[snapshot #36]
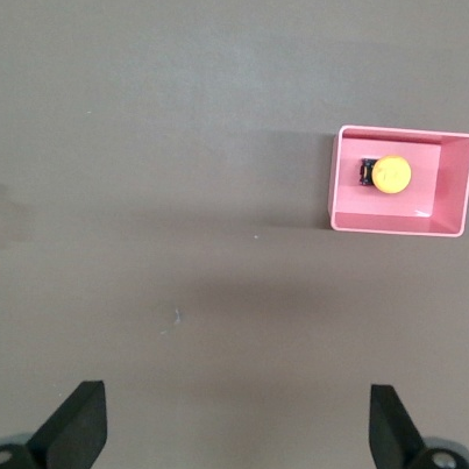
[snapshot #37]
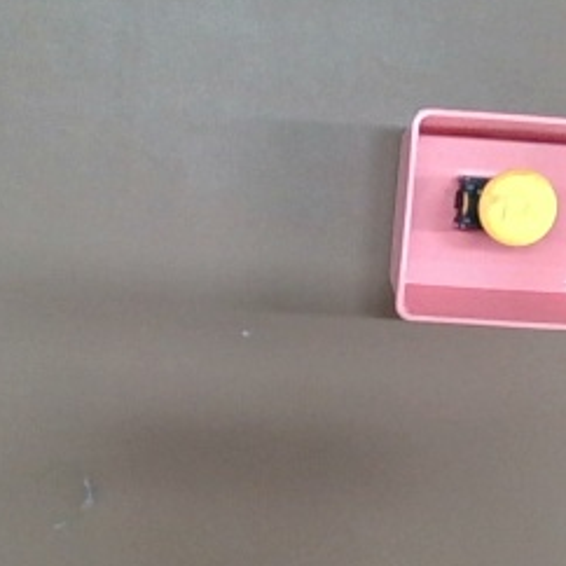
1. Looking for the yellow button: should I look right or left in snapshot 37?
right
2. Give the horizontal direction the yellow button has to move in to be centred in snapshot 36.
left
